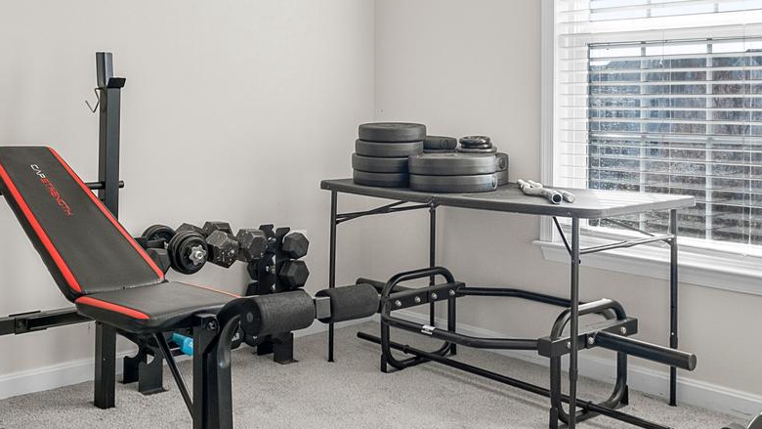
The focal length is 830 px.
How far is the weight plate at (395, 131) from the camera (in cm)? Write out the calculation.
Endpoints: (357, 132), (426, 132)
Real size: about 26.2 cm
Size in pixels = 426 - 357 = 69 px
Depth = focal length * real size / size in pixels = 830 * 26.2 / 69 = 315.2 cm
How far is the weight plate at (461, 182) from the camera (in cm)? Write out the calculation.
Endpoints: (409, 182), (501, 182)
Real size: about 34.5 cm
Size in pixels = 501 - 409 = 92 px
Depth = focal length * real size / size in pixels = 830 * 34.5 / 92 = 311.2 cm
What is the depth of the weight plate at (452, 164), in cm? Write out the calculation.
Endpoints: (409, 163), (506, 161)
Real size: about 35.6 cm
Size in pixels = sqrt((506 - 409)^2 + (163 - 161)^2) = 97 px
Depth = focal length * real size / size in pixels = 830 * 35.6 / 97 = 304.6 cm
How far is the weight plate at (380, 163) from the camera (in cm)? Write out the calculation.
Endpoints: (352, 160), (408, 164)
Real size: about 22.3 cm
Size in pixels = sqrt((408 - 352)^2 + (164 - 160)^2) = 56 px
Depth = focal length * real size / size in pixels = 830 * 22.3 / 56 = 330.5 cm
